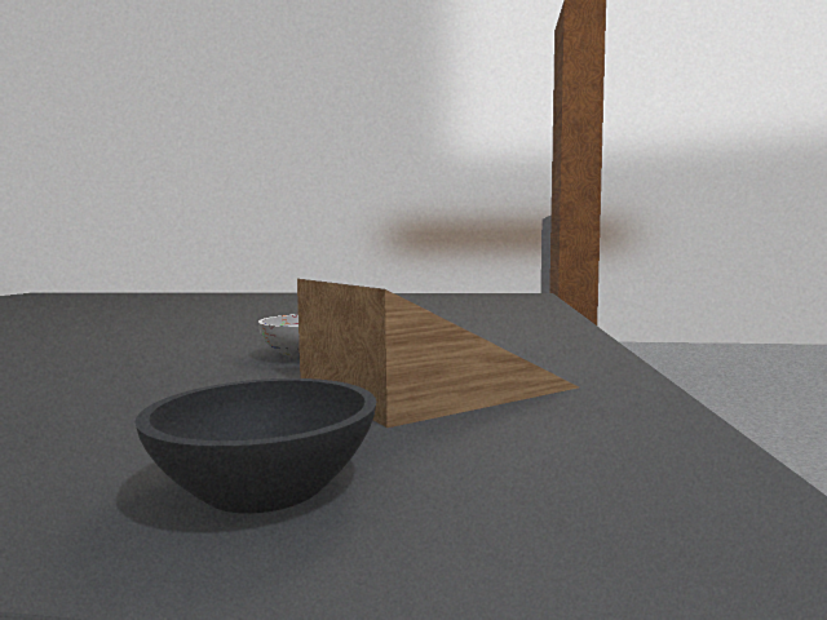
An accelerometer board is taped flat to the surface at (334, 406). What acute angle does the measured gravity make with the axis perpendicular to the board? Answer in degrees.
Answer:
66
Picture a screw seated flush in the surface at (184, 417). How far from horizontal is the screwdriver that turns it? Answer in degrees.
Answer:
23
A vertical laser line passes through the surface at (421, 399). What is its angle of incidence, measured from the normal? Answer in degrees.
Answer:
90
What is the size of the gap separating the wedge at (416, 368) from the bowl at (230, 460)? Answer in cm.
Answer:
4
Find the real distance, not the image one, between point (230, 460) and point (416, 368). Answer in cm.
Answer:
14
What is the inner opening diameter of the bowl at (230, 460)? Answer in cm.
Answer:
8
